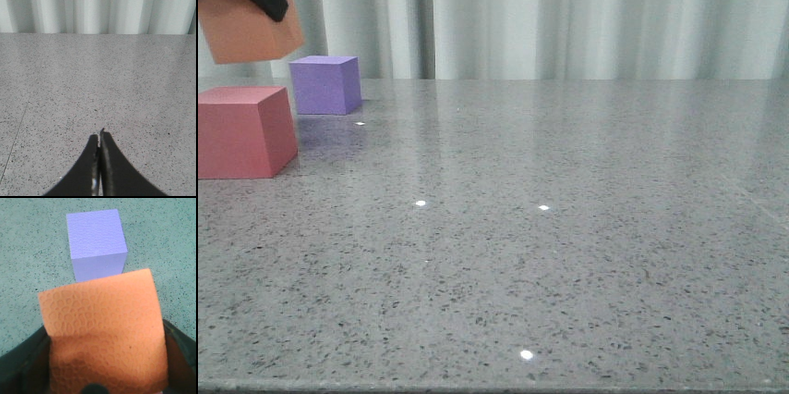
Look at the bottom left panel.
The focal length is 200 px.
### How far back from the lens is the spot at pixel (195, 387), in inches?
About 2.8 inches

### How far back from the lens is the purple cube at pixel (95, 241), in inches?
About 8.4 inches

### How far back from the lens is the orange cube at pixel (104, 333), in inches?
About 3.7 inches

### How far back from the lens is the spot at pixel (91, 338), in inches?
About 3.7 inches

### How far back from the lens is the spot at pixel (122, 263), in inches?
About 9.1 inches

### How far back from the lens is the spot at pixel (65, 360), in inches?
About 3.6 inches

